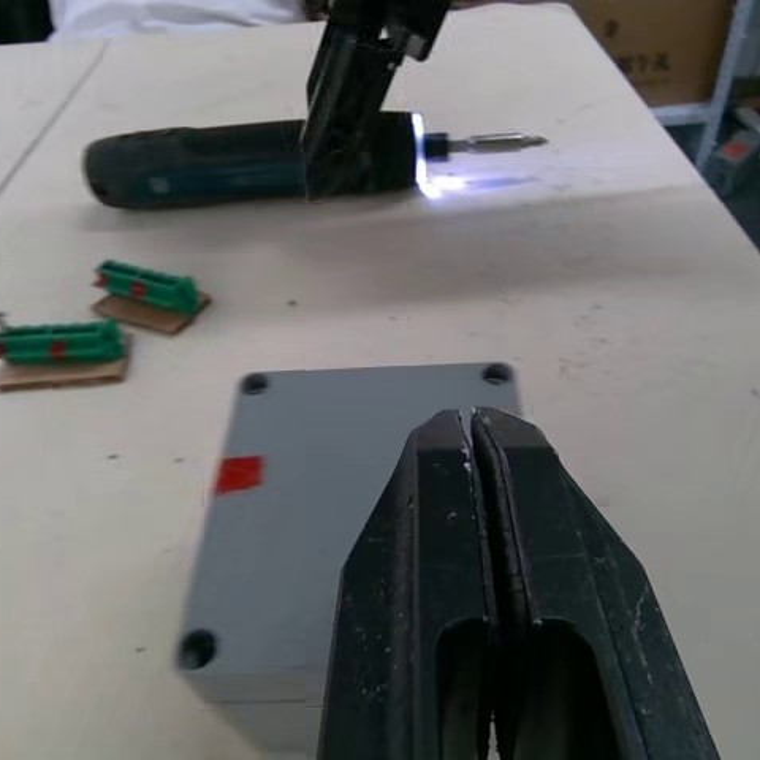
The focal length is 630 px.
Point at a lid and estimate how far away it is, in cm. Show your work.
Pixel: (311, 475)
Edge pixels: (201, 695), (397, 366)
Size in pixels = sqrt((397 - 201)**2 + (695 - 366)**2) = 383 px
Real size ~ 8.6 cm
Depth = focal length * real size / size in pixels = 630 * 8.6 / 383 = 14.1 cm
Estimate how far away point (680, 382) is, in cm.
22.9
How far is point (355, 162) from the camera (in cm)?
30.4
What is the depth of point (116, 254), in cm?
30.6
